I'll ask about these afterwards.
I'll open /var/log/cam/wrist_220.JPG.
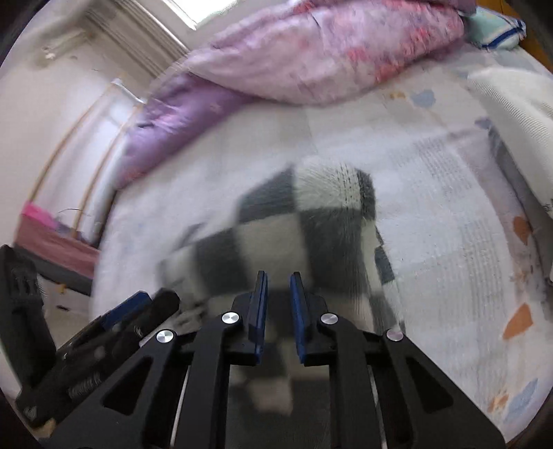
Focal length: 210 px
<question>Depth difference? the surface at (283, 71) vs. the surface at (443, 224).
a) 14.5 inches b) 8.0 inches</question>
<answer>b</answer>
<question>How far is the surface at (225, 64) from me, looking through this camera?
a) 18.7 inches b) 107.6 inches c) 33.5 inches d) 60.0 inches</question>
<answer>a</answer>
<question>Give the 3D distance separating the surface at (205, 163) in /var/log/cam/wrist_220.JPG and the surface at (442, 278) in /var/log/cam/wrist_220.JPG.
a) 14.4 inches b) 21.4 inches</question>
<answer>b</answer>
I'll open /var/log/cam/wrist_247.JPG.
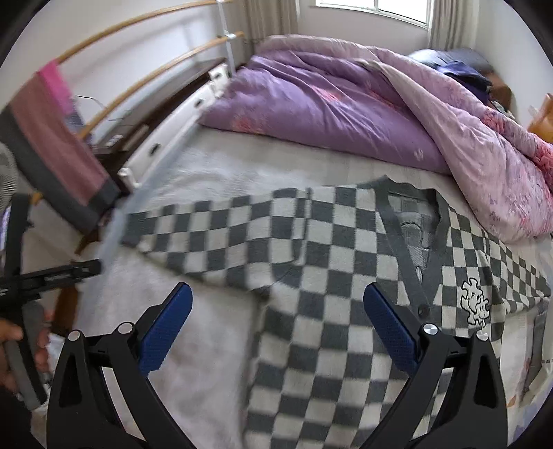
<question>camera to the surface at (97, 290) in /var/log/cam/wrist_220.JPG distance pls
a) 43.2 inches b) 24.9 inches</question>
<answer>b</answer>
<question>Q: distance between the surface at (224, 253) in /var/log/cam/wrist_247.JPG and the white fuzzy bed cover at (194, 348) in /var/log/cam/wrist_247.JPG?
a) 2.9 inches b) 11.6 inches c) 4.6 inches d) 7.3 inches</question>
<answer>d</answer>
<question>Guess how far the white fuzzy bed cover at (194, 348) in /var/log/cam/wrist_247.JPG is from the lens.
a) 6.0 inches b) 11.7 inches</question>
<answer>b</answer>
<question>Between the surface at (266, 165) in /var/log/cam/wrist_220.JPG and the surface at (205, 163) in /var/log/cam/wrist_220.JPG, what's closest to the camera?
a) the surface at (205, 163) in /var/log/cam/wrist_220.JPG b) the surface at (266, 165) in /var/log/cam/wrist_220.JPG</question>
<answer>b</answer>
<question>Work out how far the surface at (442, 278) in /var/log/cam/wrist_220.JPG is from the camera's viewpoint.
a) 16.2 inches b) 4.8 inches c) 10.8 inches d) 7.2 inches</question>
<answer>d</answer>
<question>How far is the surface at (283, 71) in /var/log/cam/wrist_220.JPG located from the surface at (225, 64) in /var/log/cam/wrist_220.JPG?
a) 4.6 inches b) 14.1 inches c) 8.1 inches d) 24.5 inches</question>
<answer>c</answer>
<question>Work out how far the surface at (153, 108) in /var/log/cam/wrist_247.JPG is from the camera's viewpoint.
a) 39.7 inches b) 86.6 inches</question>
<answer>a</answer>
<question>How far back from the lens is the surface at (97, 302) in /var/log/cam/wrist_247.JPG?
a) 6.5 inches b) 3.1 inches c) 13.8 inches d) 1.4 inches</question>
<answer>c</answer>
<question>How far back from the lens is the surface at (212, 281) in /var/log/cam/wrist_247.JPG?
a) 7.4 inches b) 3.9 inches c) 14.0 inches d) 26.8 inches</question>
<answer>c</answer>
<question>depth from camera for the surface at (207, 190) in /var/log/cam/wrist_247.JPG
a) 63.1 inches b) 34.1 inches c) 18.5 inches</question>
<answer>c</answer>
